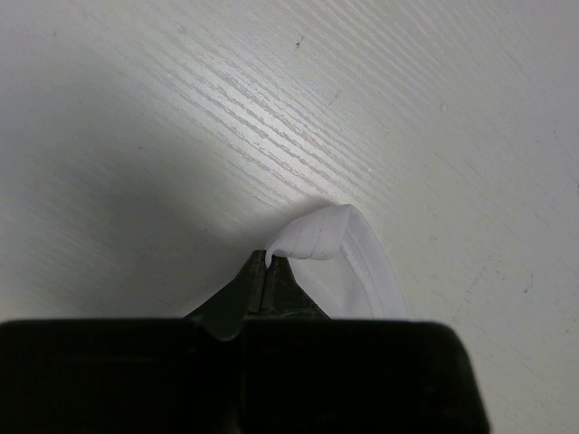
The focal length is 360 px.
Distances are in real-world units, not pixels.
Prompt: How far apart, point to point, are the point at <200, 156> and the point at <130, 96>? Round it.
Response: Approx. 3 cm.

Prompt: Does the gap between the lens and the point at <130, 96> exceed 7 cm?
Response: Yes.

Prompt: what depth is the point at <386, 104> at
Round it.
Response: Approx. 15 cm.

